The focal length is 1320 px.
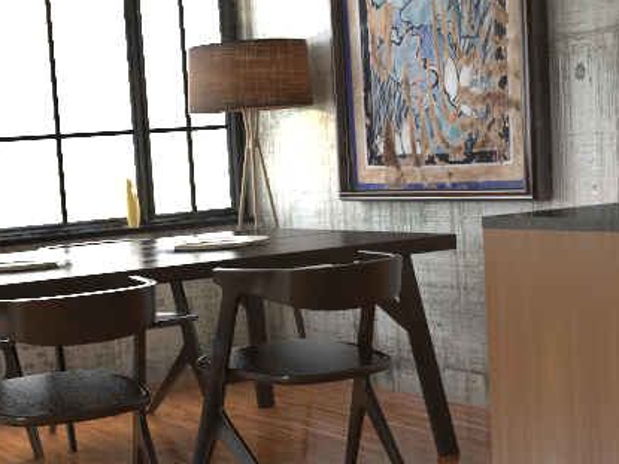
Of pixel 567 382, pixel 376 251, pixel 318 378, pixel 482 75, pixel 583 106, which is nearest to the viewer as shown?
pixel 567 382

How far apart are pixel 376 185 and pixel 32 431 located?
245 centimetres

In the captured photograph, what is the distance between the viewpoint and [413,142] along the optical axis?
286 inches

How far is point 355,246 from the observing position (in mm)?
5730

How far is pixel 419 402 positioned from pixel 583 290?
4.69m

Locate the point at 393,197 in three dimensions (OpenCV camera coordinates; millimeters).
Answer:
(454, -185, 7351)

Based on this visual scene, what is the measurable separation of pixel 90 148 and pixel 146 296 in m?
3.74

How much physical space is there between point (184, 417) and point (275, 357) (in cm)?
198

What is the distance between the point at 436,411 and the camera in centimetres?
602

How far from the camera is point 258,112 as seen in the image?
8.00 metres

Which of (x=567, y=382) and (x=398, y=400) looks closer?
(x=567, y=382)

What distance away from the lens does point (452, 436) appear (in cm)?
605

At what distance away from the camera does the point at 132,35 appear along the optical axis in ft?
27.3

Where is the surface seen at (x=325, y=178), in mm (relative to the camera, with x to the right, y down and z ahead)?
(95, -323, 8110)

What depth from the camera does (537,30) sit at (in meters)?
6.40

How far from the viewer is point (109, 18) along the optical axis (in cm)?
825

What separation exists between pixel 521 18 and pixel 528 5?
0.07 m

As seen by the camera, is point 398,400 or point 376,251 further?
point 398,400

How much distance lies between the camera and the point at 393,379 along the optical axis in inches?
303

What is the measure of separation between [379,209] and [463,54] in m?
1.17

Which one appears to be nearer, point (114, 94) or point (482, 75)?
point (482, 75)

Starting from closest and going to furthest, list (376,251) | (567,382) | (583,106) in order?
(567,382), (376,251), (583,106)

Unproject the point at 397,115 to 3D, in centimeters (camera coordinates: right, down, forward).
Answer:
(48, -63, 737)
